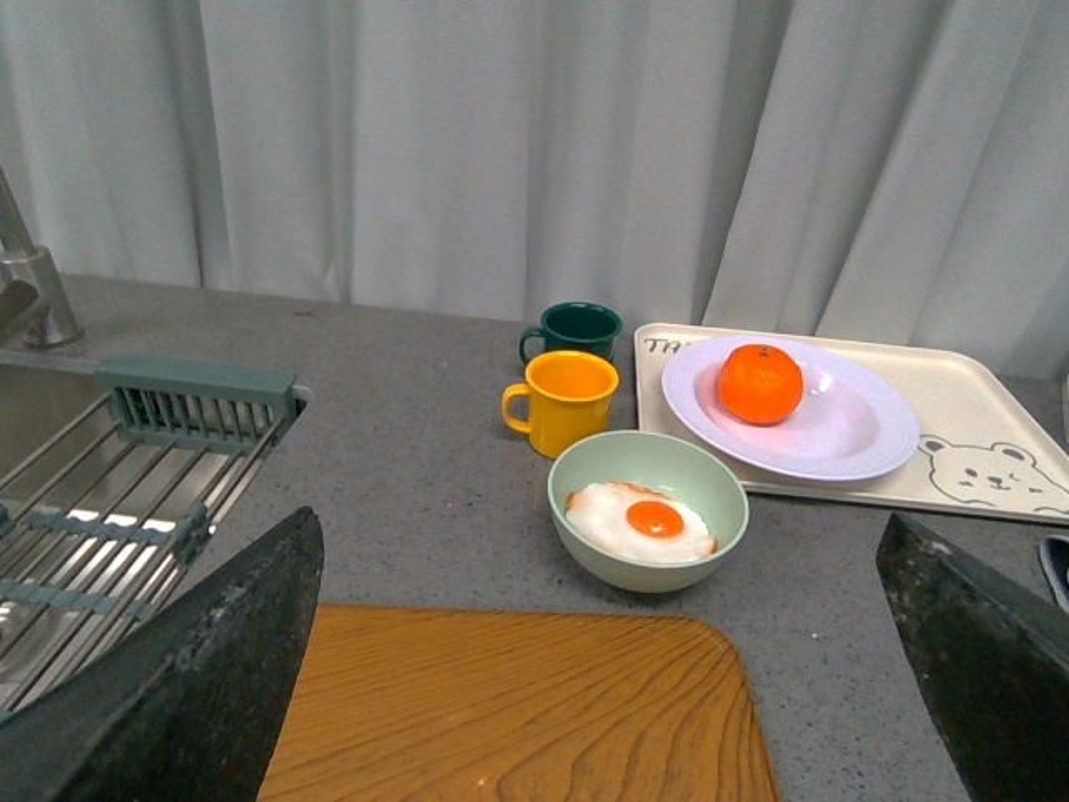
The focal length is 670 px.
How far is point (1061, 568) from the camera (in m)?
0.477
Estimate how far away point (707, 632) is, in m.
0.405
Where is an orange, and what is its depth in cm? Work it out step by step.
Location: (759, 383)
Opposite edges: (724, 366), (799, 403)
Size in the image = √((799 − 724)² + (403 − 366)²) = 84 px
Actual size ≈ 7.2 cm
Depth = focal length × actual size ÷ size in the image = 670 × 7.2 ÷ 84 = 57.4 cm
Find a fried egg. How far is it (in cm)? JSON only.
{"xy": [640, 525], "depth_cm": 45.9}
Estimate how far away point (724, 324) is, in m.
0.731
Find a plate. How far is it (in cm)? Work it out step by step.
Location: (852, 430)
Opposite edges: (665, 366), (913, 449)
Size in the image = √((913 − 665)² + (449 − 366)²) = 262 px
Actual size ≈ 22.6 cm
Depth = focal length × actual size ÷ size in the image = 670 × 22.6 ÷ 262 = 57.8 cm
